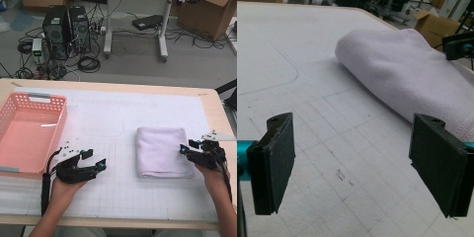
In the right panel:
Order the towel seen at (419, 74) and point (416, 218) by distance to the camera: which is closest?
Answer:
Point (416, 218)
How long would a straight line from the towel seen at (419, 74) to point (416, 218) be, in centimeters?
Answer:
Approximately 16.1 centimeters
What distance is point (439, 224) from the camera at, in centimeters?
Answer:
Approximately 15.7 centimeters
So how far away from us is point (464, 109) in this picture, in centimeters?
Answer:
Approximately 22.0 centimeters
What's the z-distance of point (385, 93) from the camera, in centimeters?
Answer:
Approximately 23.9 centimeters
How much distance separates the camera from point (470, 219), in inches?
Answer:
Approximately 6.7 inches
